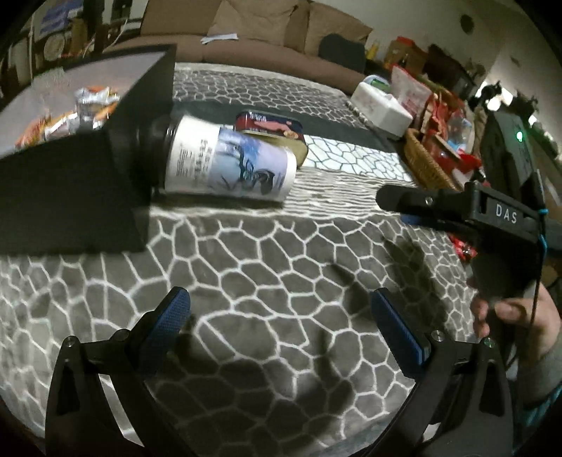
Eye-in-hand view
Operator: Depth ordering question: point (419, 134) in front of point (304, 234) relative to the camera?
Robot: No.
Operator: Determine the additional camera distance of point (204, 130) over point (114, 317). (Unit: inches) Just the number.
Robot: 1.8
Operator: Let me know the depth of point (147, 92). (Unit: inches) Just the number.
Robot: 5.0
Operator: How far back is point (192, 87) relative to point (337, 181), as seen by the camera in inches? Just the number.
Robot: 3.0
